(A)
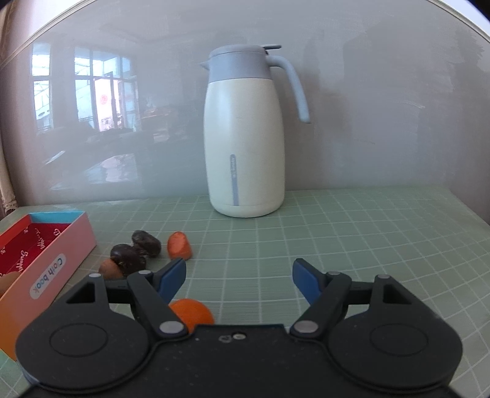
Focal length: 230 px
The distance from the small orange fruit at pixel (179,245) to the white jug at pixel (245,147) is 15.6 cm.
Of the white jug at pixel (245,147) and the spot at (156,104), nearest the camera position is the white jug at pixel (245,147).
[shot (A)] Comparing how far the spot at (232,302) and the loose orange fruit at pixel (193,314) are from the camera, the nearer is the loose orange fruit at pixel (193,314).
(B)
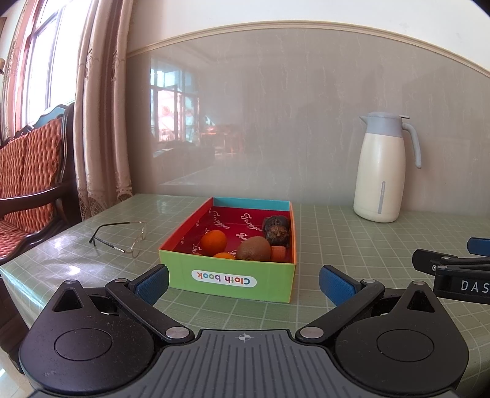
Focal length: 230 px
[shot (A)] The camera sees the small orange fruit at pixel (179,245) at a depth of 26.0 cm.
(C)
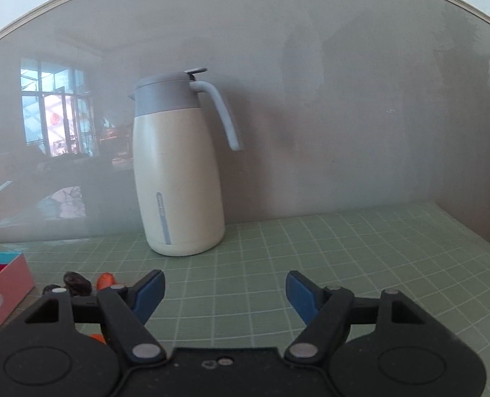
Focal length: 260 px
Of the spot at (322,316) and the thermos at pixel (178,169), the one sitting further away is the thermos at pixel (178,169).
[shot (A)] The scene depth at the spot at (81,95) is 39.6 cm.
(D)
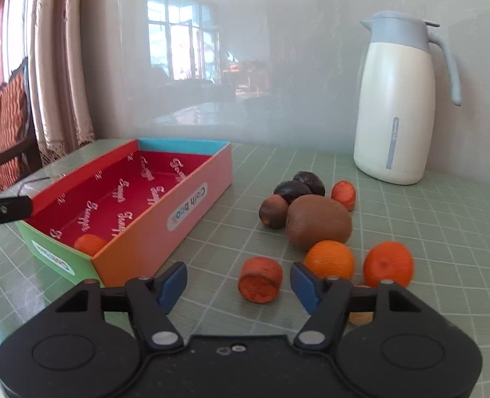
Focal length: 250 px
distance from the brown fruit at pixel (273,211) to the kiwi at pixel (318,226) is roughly 5.3 cm
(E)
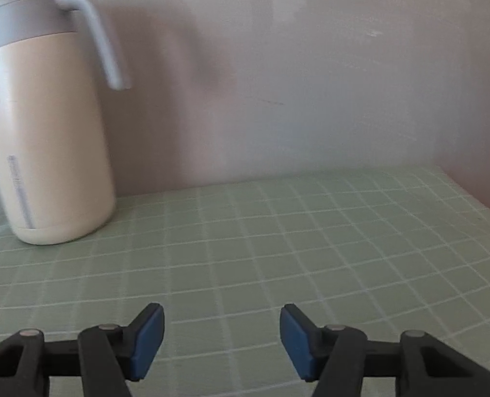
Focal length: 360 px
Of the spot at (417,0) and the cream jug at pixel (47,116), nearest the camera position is the cream jug at pixel (47,116).
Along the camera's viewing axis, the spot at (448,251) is 29.2 cm out.
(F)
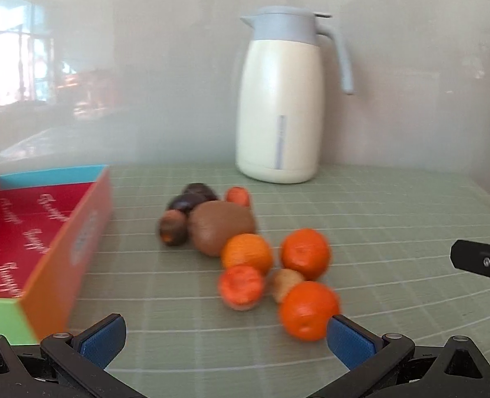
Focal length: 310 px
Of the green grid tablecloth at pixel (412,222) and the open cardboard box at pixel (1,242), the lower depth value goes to the open cardboard box.
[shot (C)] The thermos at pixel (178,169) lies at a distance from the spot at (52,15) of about 48.5 cm.
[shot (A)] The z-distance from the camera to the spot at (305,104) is 29.1 cm.
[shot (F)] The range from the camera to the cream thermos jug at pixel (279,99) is 40.0 cm.
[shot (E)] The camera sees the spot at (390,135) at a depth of 49.0 cm.
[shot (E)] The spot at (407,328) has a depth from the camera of 21.2 cm.
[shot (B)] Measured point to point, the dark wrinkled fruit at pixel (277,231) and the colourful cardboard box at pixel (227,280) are 14.8 cm apart.
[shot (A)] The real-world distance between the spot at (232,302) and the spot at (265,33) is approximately 44.3 cm.
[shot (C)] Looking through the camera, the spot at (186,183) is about 34.7 cm away.
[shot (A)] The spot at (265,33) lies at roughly 33.7 cm from the camera.
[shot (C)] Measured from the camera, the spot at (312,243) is 37.5 cm away.
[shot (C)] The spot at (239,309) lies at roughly 25.8 cm from the camera.
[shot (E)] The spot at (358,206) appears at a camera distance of 38.4 cm.
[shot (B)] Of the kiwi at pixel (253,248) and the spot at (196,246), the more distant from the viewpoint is the spot at (196,246).
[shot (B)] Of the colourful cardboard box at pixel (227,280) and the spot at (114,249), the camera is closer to the colourful cardboard box at pixel (227,280).
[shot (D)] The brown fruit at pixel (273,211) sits 23.4 cm from the camera.
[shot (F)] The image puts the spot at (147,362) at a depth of 15.7 cm.
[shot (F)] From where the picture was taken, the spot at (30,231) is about 28.1 cm away.
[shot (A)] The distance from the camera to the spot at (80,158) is 46.4 cm.
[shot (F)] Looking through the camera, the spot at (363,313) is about 20.8 cm away.
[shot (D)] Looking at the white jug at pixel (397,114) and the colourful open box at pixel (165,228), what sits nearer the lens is the colourful open box.
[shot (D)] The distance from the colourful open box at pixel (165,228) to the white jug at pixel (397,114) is 31.8 cm.
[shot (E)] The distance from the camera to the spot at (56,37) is 27.8 cm.
